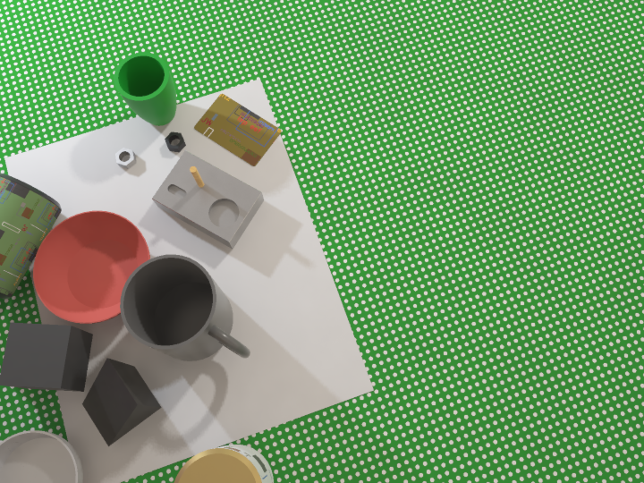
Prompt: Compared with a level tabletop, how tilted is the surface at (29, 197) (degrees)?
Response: 38 degrees

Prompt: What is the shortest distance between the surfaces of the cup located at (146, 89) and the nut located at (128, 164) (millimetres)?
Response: 36 mm

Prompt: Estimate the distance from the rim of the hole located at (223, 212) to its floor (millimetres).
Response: 7 mm

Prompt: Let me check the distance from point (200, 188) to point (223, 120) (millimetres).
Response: 97 mm

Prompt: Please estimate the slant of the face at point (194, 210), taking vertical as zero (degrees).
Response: 90 degrees

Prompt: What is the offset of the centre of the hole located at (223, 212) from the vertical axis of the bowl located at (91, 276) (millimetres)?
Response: 140 mm

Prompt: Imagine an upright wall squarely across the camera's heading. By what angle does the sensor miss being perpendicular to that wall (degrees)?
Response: 16 degrees

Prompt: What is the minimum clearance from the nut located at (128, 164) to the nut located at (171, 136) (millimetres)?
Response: 37 mm

